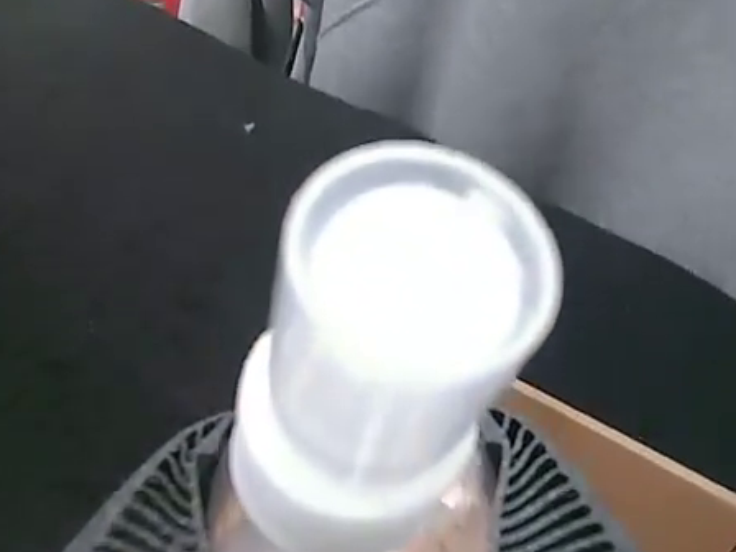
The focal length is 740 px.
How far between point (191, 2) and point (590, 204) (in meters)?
0.348

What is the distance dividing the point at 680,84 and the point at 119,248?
1.196 feet

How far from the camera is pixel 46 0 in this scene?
0.499m

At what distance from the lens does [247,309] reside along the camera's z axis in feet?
1.145

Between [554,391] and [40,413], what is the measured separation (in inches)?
8.70

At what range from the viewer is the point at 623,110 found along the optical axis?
517mm

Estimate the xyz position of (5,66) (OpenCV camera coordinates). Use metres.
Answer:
(-0.211, -0.122, 0.448)

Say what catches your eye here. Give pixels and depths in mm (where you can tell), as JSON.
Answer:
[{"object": "cardboard box", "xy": [649, 521], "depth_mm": 287}, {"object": "capped bottle", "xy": [372, 404]}]

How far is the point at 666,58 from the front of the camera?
0.483m

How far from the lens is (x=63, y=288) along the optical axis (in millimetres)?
342

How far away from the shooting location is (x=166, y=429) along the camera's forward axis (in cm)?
30.2

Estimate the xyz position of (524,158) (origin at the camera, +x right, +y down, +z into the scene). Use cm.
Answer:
(12.0, -9.0, 56.9)

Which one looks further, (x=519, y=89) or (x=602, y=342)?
(x=519, y=89)

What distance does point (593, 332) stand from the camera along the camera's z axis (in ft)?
1.213

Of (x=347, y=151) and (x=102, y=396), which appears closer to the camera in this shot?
(x=102, y=396)

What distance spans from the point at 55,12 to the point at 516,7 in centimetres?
30.0

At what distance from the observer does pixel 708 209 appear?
516 mm

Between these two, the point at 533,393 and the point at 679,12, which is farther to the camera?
the point at 679,12
